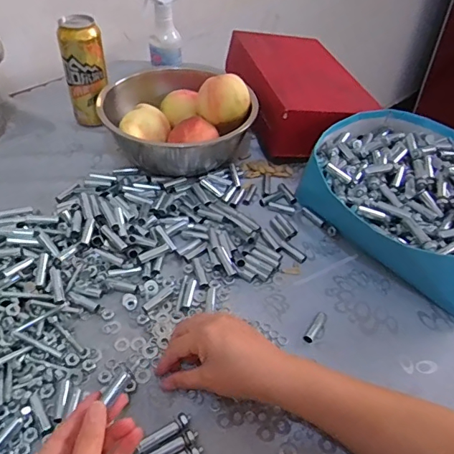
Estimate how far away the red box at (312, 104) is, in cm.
80.1
